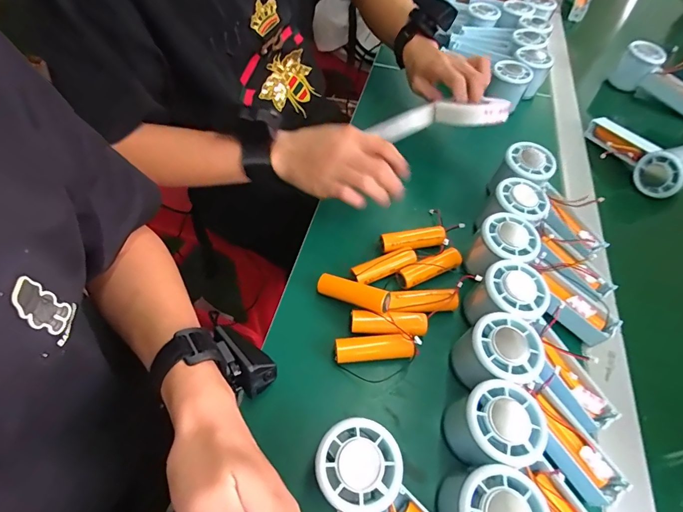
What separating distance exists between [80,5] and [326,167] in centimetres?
27.1

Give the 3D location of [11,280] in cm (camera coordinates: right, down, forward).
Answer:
(-16.8, 1.3, 19.1)

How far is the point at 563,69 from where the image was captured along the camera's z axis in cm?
67.2

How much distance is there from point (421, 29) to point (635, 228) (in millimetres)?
530

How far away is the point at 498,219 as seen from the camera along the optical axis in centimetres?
39.2

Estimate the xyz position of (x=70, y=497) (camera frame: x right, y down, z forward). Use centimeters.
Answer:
(-16.9, 15.1, 23.6)

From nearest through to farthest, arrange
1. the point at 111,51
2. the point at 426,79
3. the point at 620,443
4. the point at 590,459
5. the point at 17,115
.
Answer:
the point at 17,115 < the point at 590,459 < the point at 620,443 < the point at 111,51 < the point at 426,79

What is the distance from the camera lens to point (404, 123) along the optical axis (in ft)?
1.50

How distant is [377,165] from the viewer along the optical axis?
397 mm

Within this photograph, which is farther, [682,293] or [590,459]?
[682,293]

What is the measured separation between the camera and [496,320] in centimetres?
32.7

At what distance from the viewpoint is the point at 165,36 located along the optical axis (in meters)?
0.41

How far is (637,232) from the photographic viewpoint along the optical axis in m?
0.71

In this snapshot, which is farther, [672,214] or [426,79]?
[672,214]

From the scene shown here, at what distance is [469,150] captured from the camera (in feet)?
2.04

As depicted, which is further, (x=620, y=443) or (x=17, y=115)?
(x=620, y=443)

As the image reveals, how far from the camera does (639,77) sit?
0.66 m

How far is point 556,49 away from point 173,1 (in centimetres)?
61.7

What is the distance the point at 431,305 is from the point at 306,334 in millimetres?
127

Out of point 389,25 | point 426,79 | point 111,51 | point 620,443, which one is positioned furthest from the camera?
point 389,25

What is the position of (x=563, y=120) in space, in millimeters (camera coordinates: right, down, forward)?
(361, -221, 646)

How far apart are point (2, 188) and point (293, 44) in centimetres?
48.4
